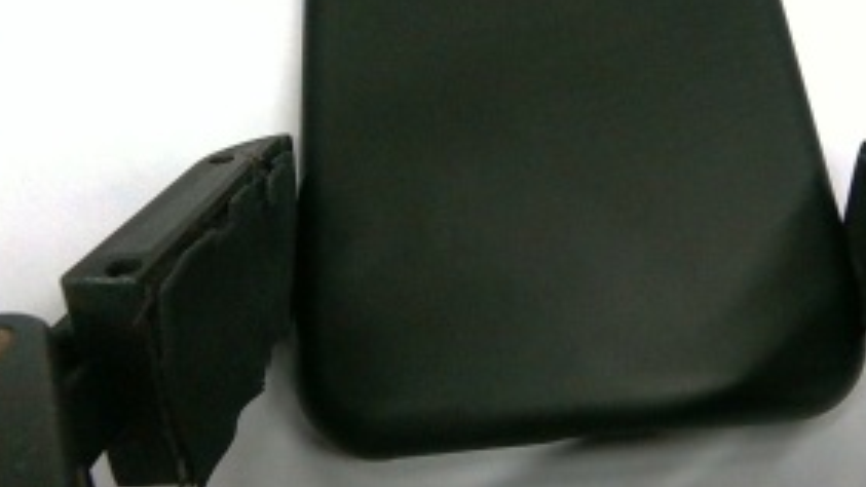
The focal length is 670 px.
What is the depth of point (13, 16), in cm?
11.6
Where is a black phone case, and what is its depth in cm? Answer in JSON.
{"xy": [574, 278], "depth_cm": 8.1}
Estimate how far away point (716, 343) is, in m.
0.082
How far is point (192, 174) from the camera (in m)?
0.079
